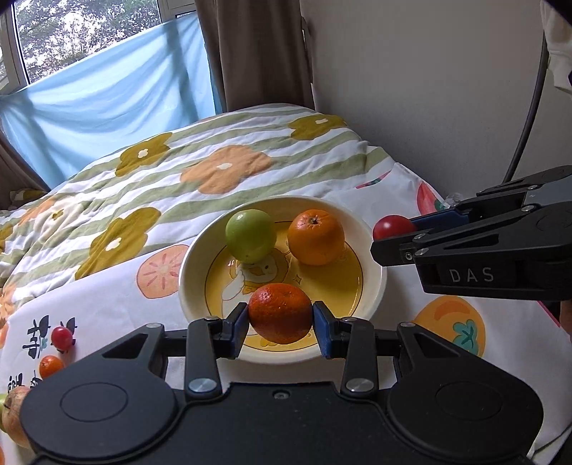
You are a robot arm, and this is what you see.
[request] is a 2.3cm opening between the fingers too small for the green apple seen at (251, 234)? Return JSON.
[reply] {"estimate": true}
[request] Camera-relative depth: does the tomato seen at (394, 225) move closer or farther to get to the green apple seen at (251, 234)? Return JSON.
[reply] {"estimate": "farther"}
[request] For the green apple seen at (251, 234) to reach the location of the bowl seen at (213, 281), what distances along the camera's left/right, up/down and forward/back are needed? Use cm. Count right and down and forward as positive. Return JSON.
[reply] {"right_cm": -4.1, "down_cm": 4.8, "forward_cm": 1.5}
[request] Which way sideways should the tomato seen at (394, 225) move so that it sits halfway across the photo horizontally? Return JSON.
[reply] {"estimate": "left"}
